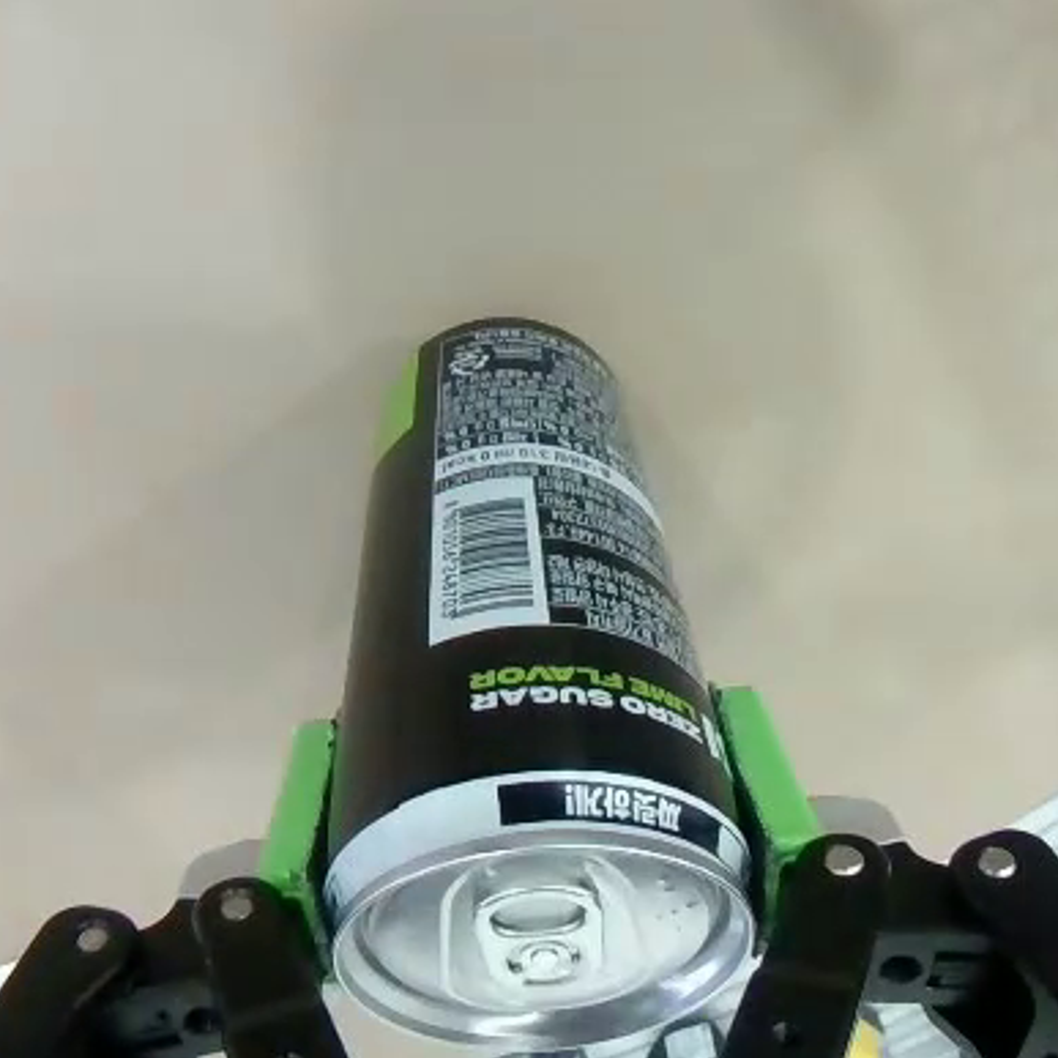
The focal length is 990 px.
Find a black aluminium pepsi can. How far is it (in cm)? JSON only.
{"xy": [534, 846], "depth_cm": 10.3}
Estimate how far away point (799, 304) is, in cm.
22.8
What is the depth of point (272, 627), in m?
0.26
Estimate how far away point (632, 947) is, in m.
0.12
